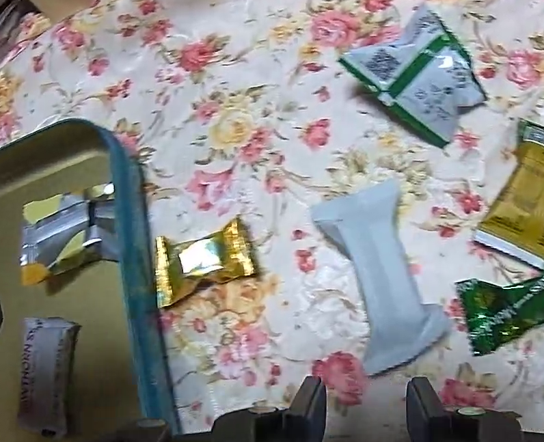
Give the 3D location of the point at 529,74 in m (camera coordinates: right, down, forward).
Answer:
(0.126, -0.077, 0.226)

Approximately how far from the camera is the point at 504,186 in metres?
0.21

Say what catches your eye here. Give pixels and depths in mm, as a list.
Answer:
- white bar (387, 274): 211 mm
- gold candy (204, 261): 229 mm
- green-white packet (417, 79): 214 mm
- green candy (524, 301): 184 mm

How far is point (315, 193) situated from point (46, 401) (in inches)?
6.75

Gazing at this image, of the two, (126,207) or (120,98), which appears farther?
(120,98)

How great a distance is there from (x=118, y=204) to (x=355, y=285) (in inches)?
4.55

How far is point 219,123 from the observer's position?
26.5cm

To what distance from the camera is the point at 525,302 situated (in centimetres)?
18.4

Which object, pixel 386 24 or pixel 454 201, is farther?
pixel 386 24

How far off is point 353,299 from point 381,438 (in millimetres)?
62

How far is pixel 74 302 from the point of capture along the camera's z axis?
257mm

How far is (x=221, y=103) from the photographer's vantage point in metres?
0.27

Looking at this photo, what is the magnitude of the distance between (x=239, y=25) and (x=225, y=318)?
0.542 ft

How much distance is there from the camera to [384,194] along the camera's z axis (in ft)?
0.73

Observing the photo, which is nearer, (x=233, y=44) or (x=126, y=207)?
(x=126, y=207)

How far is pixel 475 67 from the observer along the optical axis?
237mm

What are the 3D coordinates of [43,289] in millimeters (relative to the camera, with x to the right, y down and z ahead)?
(-130, 35, 264)

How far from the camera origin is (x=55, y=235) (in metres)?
0.25
